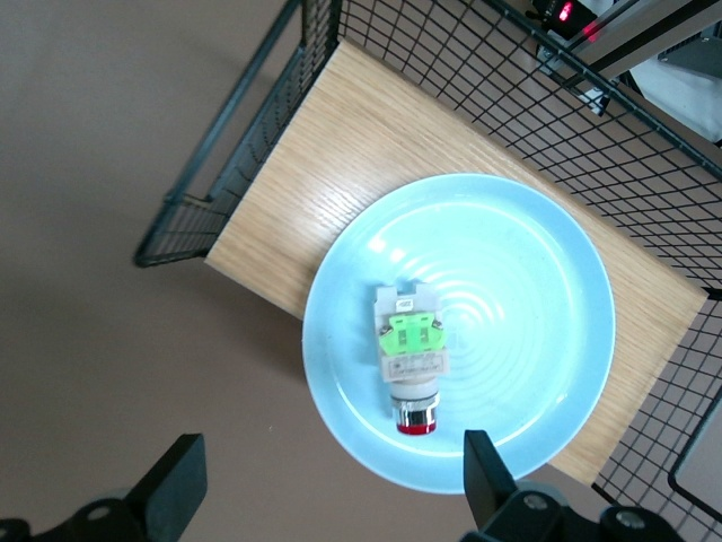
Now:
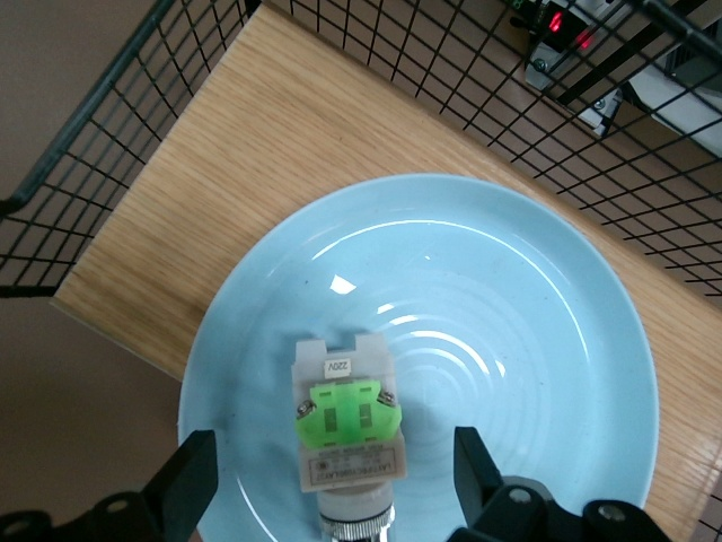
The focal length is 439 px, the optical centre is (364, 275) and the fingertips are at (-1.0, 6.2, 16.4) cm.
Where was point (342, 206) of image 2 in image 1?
[405, 195]
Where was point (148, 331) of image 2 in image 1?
[270, 280]
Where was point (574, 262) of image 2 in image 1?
[564, 233]
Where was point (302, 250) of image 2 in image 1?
[377, 225]
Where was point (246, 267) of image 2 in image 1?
[341, 239]
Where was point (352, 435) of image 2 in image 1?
[416, 347]
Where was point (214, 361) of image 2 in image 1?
[321, 302]
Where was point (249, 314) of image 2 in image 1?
[342, 270]
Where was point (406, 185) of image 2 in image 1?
[450, 181]
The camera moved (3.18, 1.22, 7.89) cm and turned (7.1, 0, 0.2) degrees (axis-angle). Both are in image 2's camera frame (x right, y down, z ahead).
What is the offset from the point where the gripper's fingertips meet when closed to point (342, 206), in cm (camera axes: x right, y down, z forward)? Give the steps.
In image 1: (405, 195)
Lens distortion: small
Without the rotation = (405, 195) rotated by (-7.1, 0, -0.2) degrees = (404, 250)
Parallax in x = 404 - 342 = 62 px
Pixels from centre = 404 - 364 = 40 px
Depth = (focal length * move right - pixels from centre * move ahead) / parallax = (439 * 3.18 - 40 * 7.89) / 62 = (1396.02 - 315.6) / 62 = 1080.42 / 62 = 17.4 cm
Right of the camera = (x - centre x) * depth / focal length = (342 - 364) * 17.4 / 439 = -0.9 cm
Down from the camera = (y - centre y) * depth / focal length = (206 - 275) * 17.4 / 439 = -2.7 cm
From the fingertips = (right, down, depth) - fingertips = (-0.9, -2.7, 17.4) - (-1.0, 6.2, 16.4) = (0.1, -8.9, 1.0) cm
Would closing now pinch that exact spot? no
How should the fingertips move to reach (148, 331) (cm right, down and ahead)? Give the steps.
In image 1: (270, 280)
Lens distortion: small
Without the rotation = (270, 280) rotated by (-7.1, 0, -0.2) degrees = (269, 335)
Parallax in x = 269 - 148 = 121 px
Pixels from centre = 269 - 364 = -95 px
Depth = (focal length * move right - pixels from centre * move ahead) / parallax = (439 * 3.18 - (-95) * 7.89) / 121 = (1396.02 - (-749.55)) / 121 = 2145.57 / 121 = 17.7 cm
Right of the camera = (x - centre x) * depth / focal length = (148 - 364) * 17.7 / 439 = -8.7 cm
Down from the camera = (y - centre y) * depth / focal length = (331 - 275) * 17.7 / 439 = 2.3 cm
From the fingertips = (right, down, depth) - fingertips = (-8.7, 2.3, 17.7) - (-1.0, 6.2, 16.4) = (-7.7, -3.9, 1.3) cm
Would closing now pinch that exact spot? no
